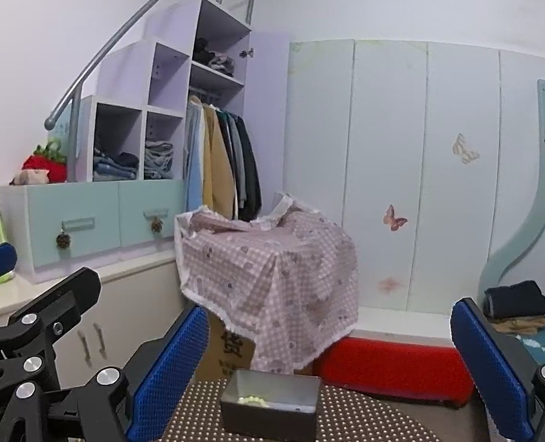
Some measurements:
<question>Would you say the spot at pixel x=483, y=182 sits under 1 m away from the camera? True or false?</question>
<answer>false</answer>
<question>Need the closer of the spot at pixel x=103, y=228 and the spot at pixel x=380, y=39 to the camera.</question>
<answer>the spot at pixel x=103, y=228</answer>
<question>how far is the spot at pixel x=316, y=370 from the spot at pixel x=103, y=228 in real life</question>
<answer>1.17 m</answer>
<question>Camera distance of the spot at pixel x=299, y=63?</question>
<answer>1.78 m</answer>
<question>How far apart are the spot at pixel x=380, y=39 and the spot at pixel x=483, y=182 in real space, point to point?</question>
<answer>0.96 m</answer>
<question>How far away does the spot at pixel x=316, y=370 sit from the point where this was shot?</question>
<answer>1.52 m</answer>
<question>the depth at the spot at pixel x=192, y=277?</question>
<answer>1.26 m</answer>
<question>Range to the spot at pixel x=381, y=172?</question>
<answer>1.65 m</answer>
